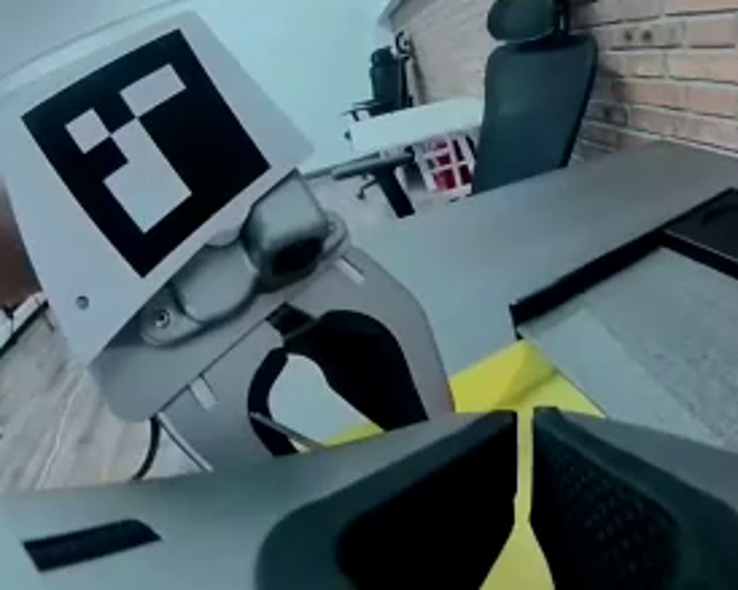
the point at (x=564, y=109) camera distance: 68.6 cm
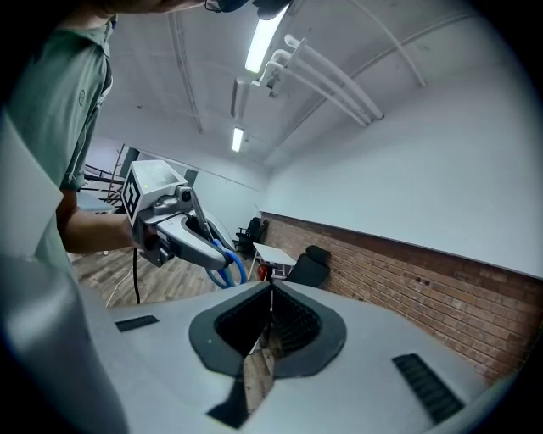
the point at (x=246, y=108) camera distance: 157.3 cm
